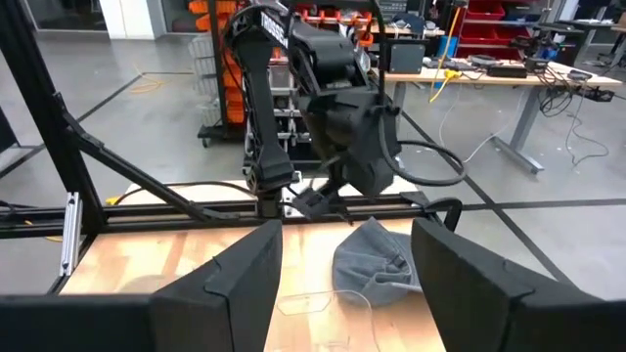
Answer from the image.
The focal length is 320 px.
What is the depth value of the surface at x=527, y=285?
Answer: The distance between the lens and the surface at x=527, y=285 is 0.06 m.
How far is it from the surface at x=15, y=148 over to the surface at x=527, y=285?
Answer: From the surface at x=15, y=148 to the surface at x=527, y=285 it is 3.73 m.
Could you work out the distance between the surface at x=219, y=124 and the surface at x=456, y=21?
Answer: The Euclidean distance from the surface at x=219, y=124 to the surface at x=456, y=21 measures 3.56 m.
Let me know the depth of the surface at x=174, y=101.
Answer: The estimated depth of the surface at x=174, y=101 from the camera is 3.69 m.
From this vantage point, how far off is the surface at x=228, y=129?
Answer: From the viewpoint of this photo, the surface at x=228, y=129 is 2.81 m away.
